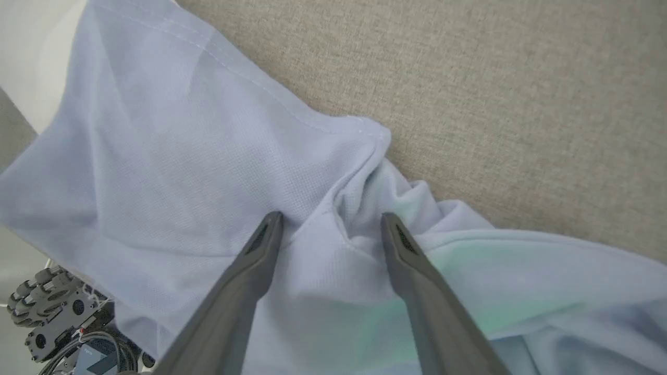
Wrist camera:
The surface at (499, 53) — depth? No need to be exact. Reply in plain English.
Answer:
5 inches, roughly.
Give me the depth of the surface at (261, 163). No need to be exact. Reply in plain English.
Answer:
I'd estimate 4 inches.
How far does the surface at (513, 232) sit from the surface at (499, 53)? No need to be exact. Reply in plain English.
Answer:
roughly 4 inches
